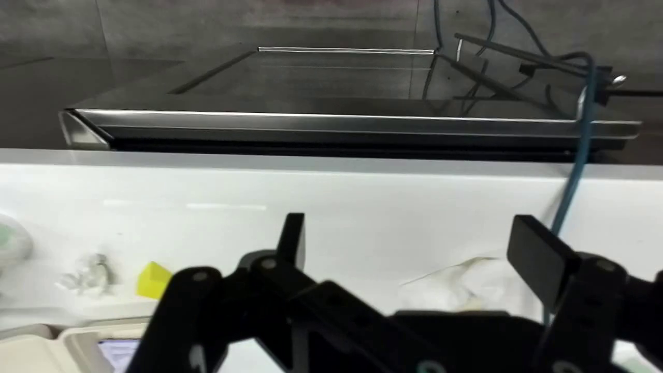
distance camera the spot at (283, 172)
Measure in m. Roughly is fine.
It's roughly 0.37 m from the lens.
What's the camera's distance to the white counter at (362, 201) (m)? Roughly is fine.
Around 0.38 m.
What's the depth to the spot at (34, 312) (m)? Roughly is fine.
Somewhere near 0.45 m.
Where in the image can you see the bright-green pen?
I don't see any bright-green pen in this image.
